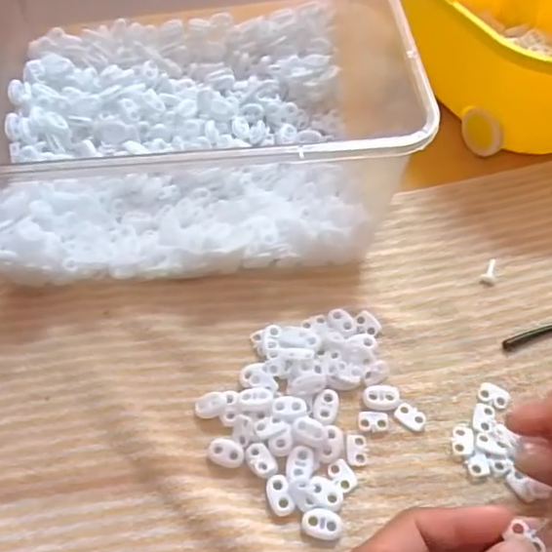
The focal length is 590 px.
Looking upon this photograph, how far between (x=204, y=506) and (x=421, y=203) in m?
0.27

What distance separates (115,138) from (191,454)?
0.852ft

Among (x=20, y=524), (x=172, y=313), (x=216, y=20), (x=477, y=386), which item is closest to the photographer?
(x=20, y=524)

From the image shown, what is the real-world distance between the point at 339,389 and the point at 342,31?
0.977 ft

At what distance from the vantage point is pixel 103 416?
1.209 feet

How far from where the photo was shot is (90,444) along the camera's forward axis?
1.178 ft

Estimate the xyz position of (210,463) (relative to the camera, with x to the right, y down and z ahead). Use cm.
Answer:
(-3.9, 11.2, 34.9)

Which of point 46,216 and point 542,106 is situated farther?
point 542,106

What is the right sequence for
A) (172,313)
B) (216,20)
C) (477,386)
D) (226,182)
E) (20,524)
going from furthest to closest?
(216,20)
(226,182)
(172,313)
(477,386)
(20,524)

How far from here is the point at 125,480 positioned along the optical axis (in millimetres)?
347

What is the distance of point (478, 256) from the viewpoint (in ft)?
1.40

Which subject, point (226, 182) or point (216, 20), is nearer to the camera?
point (226, 182)

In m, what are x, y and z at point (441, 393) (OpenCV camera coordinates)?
(0.104, 0.074, 0.369)

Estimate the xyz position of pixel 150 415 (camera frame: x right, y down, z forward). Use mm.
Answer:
(-79, 88, 369)

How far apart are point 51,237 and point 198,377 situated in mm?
139

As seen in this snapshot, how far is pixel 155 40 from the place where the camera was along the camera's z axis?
53.1cm

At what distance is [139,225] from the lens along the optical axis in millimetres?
441

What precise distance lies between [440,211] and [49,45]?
1.197ft

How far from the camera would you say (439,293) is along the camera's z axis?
1.346ft

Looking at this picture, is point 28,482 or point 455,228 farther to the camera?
point 455,228

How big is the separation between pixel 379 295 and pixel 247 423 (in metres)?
0.13

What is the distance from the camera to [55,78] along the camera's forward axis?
19.06 inches

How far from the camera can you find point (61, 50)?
1.670 feet
